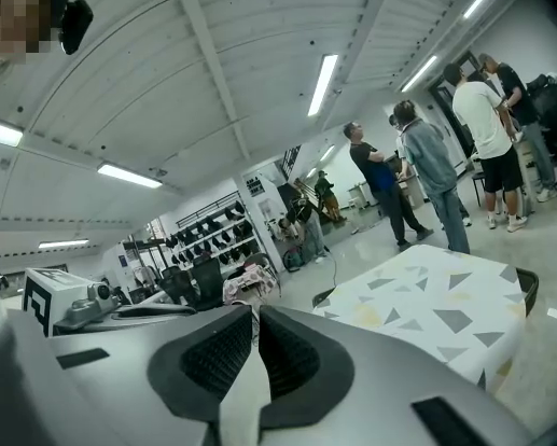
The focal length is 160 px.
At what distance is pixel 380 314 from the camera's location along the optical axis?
471 mm

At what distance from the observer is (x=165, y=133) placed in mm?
1853

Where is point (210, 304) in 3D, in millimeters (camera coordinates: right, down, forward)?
(-997, 1237, 2150)

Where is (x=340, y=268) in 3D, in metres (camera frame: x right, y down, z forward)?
(1.038, 0.745, 2.585)

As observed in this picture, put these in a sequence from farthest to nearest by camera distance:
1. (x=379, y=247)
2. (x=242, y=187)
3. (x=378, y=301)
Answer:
(x=242, y=187)
(x=379, y=247)
(x=378, y=301)

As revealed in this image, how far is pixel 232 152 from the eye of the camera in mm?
3436

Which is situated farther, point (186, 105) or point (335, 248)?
point (335, 248)

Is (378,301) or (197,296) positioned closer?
(378,301)

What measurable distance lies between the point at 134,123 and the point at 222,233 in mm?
2518

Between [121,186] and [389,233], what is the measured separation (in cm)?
520.1

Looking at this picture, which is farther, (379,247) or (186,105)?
(379,247)

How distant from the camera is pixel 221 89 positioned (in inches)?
60.53

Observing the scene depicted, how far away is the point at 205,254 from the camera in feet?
9.120

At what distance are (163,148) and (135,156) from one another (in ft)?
1.560

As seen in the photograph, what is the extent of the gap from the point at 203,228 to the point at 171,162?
1533 millimetres

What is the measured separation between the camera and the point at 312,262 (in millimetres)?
3513

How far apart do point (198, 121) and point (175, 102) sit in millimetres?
538

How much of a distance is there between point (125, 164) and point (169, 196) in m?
1.919

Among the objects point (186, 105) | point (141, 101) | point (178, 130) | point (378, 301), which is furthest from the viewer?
point (178, 130)

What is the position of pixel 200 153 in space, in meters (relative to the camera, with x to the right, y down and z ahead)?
(-1.502, -1.394, 2.840)

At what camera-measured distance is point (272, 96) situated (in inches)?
90.13

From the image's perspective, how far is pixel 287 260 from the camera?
12.407 feet

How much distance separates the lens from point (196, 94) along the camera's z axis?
1566 millimetres
